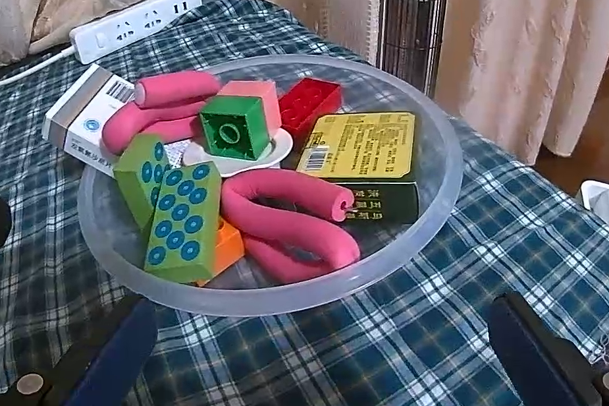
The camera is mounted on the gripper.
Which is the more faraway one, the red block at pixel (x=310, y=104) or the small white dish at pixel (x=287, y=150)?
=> The red block
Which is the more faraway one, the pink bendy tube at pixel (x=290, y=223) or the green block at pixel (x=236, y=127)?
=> The green block
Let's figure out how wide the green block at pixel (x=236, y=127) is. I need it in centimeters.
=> ~4.0cm
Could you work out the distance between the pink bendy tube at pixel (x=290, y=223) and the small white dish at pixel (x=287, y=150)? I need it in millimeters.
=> ~62mm
